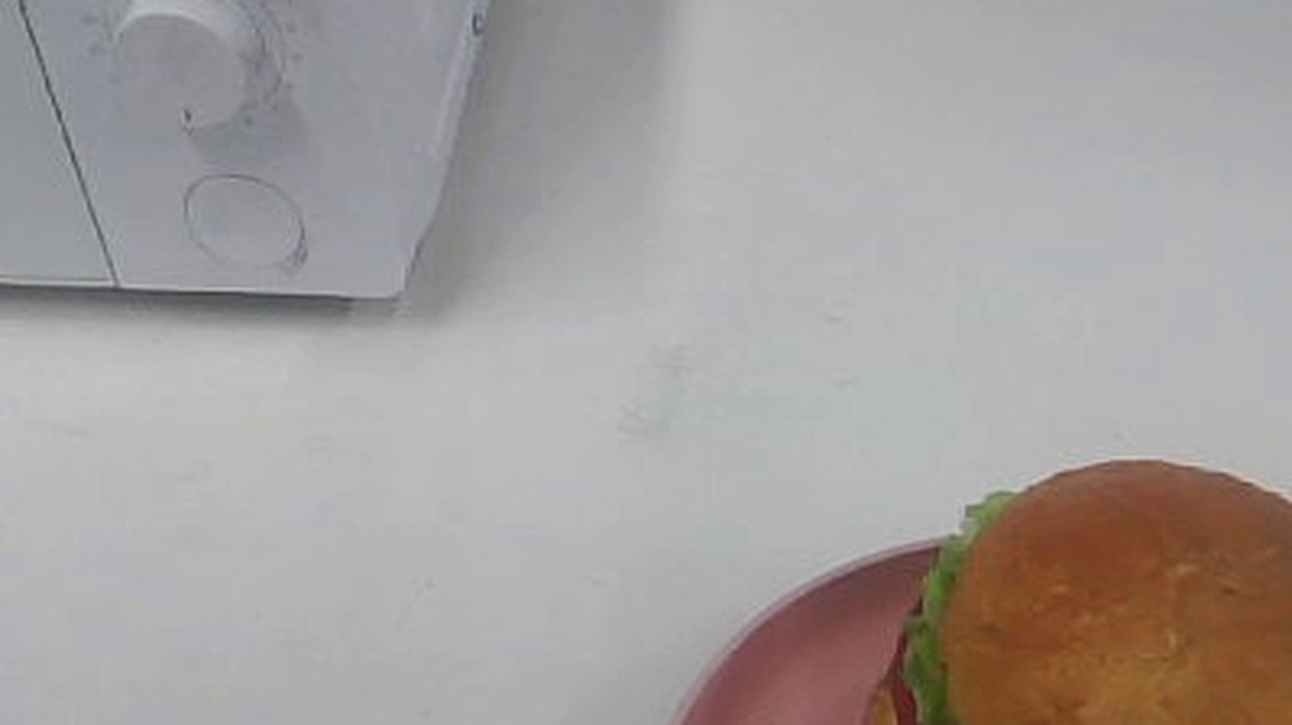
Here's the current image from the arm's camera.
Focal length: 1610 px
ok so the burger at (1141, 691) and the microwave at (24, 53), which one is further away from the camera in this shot the microwave
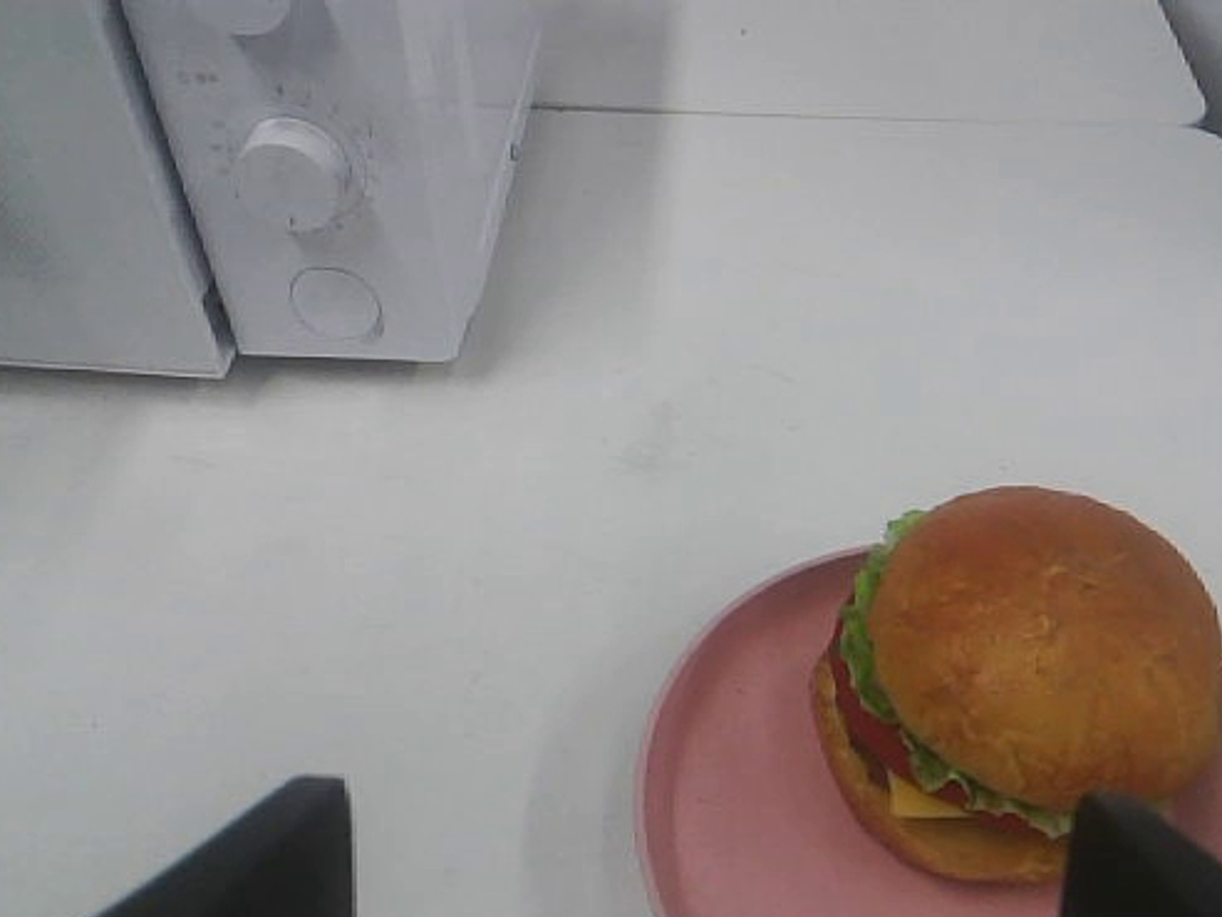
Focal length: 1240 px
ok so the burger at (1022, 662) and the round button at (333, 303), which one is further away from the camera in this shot the round button
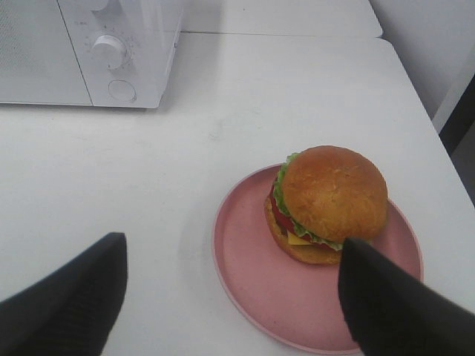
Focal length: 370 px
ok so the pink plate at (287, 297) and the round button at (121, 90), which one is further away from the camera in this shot the round button
